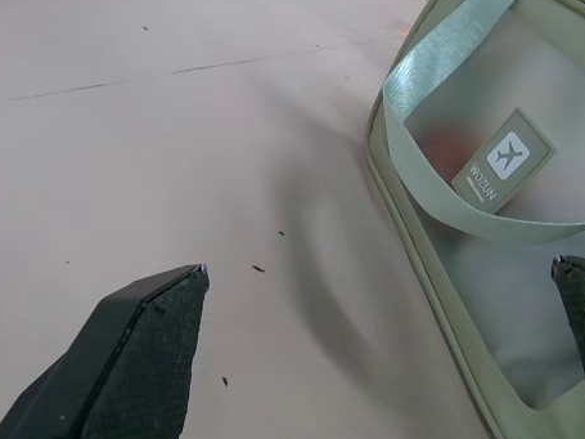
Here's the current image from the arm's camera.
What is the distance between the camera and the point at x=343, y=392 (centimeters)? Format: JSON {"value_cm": 20.8}
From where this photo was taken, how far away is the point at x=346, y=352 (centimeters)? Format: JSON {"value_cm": 22.4}
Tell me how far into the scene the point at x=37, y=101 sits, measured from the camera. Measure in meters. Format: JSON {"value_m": 0.290}
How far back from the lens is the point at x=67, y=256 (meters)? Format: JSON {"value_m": 0.218}
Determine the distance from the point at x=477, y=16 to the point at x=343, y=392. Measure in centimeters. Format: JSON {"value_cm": 19.2}
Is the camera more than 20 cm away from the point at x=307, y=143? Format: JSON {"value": true}
